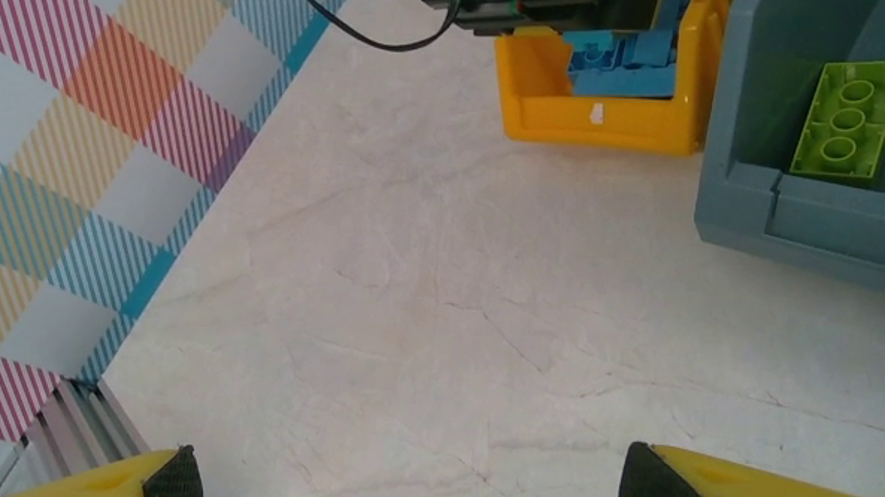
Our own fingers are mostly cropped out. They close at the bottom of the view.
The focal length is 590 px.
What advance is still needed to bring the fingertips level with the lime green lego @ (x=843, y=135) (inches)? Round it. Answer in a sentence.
The gripper's remaining advance to be level with the lime green lego @ (x=843, y=135) is 8 inches.
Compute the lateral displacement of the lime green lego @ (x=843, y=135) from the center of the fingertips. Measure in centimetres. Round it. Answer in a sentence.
To be in line with the lime green lego @ (x=843, y=135), the fingertips should slide 20 centimetres right.
